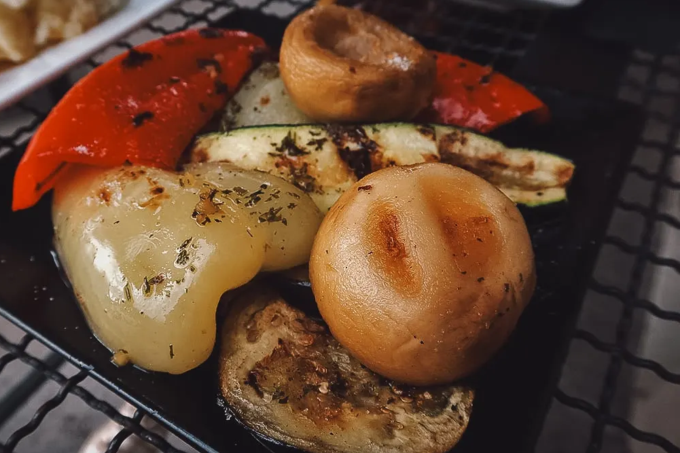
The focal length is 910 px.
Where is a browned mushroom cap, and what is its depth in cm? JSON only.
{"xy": [423, 271], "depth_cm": 20.7}
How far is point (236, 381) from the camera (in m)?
0.224
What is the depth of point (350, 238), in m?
0.215
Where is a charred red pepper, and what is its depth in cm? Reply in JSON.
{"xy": [137, 106], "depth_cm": 28.2}
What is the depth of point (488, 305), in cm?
20.8
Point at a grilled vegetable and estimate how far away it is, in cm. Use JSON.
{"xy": [383, 149], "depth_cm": 26.3}
